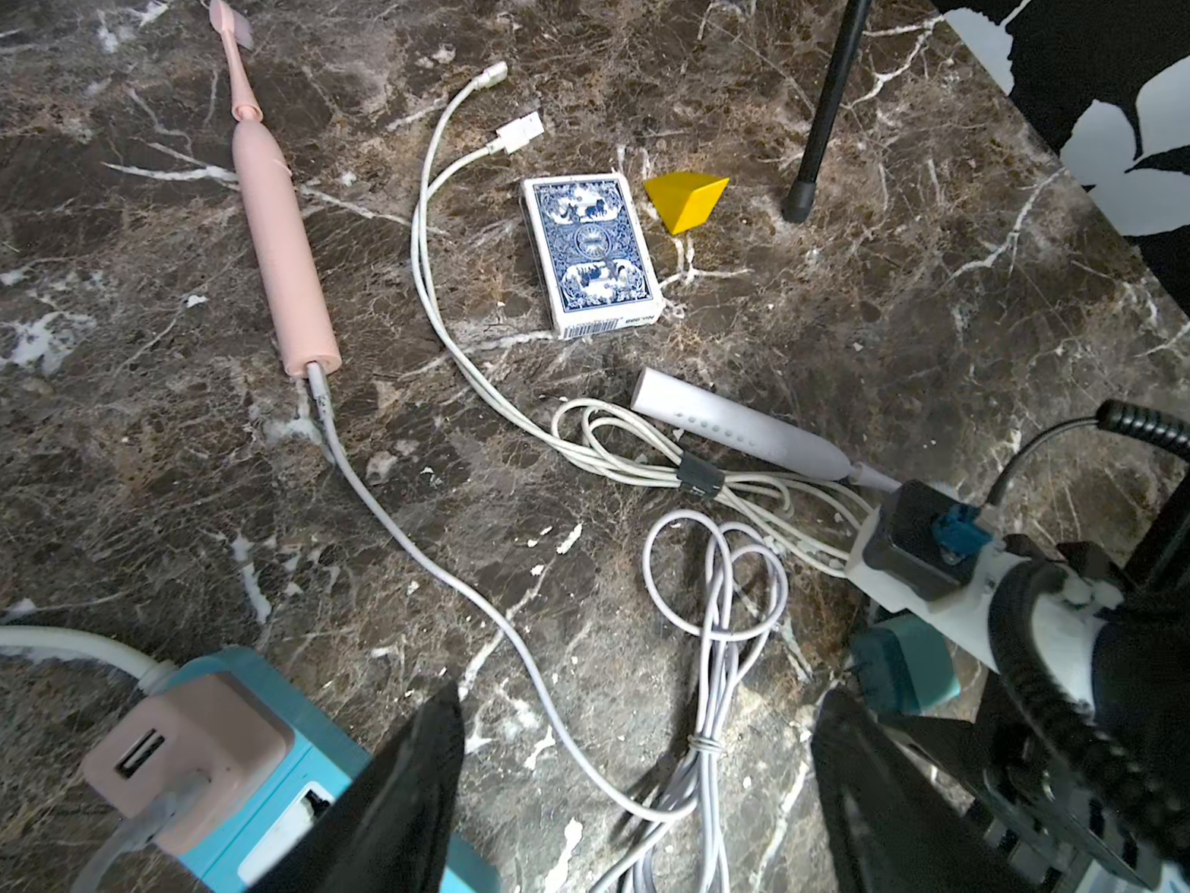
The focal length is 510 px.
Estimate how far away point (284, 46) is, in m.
0.311
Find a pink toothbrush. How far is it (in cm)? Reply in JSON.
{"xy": [264, 178], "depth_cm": 26.5}
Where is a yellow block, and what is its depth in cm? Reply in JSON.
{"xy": [685, 194], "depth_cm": 31.5}
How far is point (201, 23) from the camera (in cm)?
30.1
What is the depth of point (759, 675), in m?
0.279
